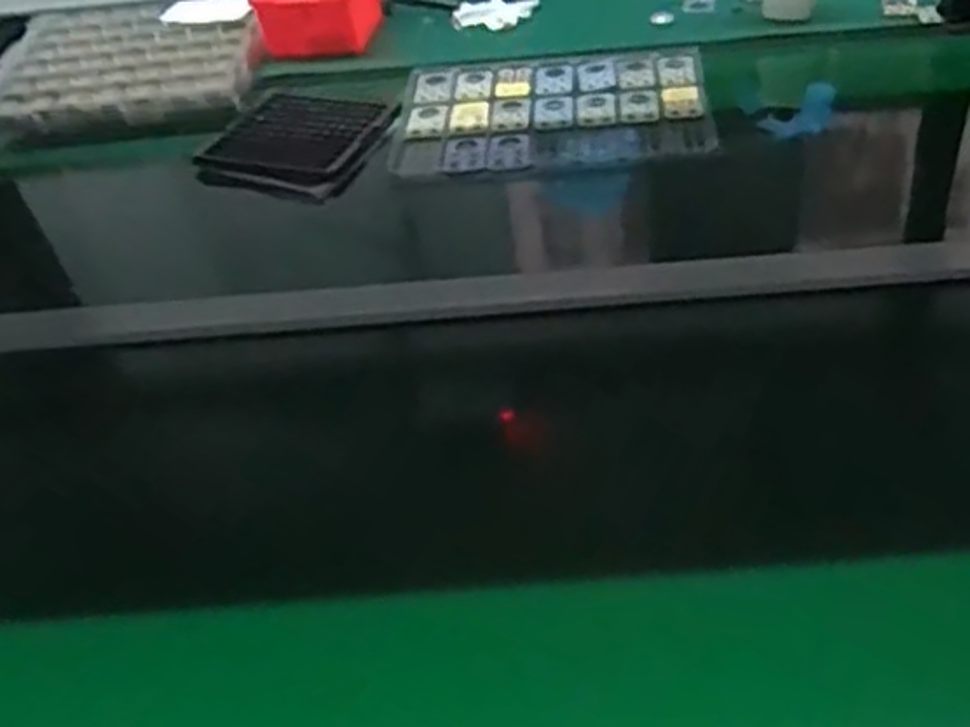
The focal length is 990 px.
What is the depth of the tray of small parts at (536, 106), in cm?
104.7
